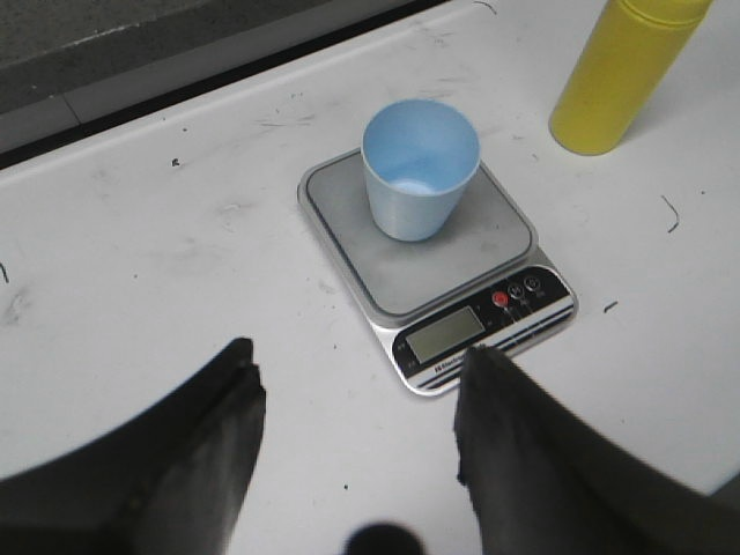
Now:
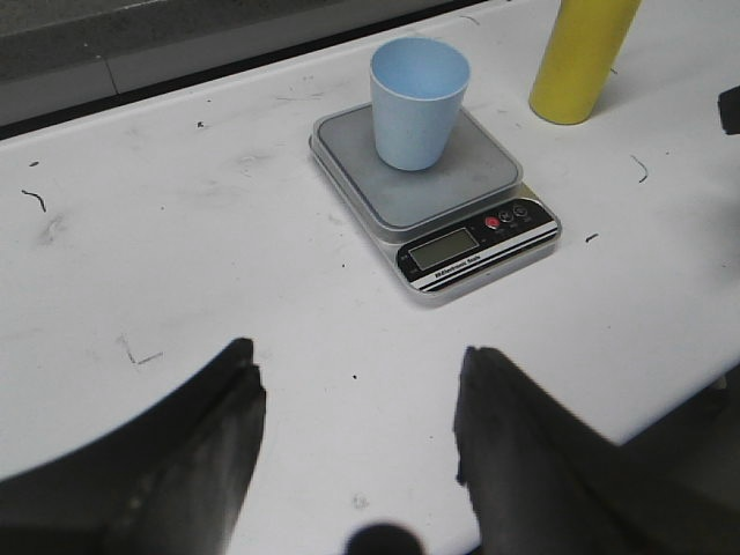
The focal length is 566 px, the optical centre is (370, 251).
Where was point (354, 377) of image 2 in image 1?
[345, 487]
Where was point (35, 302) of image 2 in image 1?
[1, 401]
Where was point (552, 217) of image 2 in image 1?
[568, 291]
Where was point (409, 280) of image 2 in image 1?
[406, 375]
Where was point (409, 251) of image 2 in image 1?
[407, 338]
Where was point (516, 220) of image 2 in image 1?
[527, 295]
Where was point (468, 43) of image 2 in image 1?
[482, 41]
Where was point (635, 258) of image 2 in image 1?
[658, 334]
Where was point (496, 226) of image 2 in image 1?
[505, 303]
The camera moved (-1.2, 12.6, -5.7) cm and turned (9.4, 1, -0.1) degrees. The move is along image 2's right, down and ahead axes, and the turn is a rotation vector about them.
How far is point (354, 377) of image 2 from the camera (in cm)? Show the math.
In image 1: (345, 487)
Lens distortion: small
With the camera's turn undone = (345, 487) rotated by (-9.4, -1, 0.1) degrees = (332, 605)
Shift in y = 605 − 377 = 228 px
Pixels from centre = 605 − 251 = 354 px
Depth = (focal length × move down − pixels from centre × move ahead) / shift = (566 × 12.6 − 354 × (-5.7)) / 228 = (7131.6 − (-2017.8)) / 228 = 9149.4 / 228 = 40.1 cm
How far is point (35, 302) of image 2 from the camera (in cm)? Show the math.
In image 1: (1, 401)
Lens distortion: small
With the camera's turn undone = (1, 401) rotated by (-9.4, -1, 0.1) degrees = (-37, 508)
Shift in y = 508 − 302 = 206 px
Pixels from centre = 508 − 251 = 257 px
Depth = (focal length × move down − pixels from centre × move ahead) / shift = (566 × 12.6 − 257 × (-5.7)) / 206 = (7131.6 − (-1464.9)) / 206 = 8596.5 / 206 = 41.7 cm
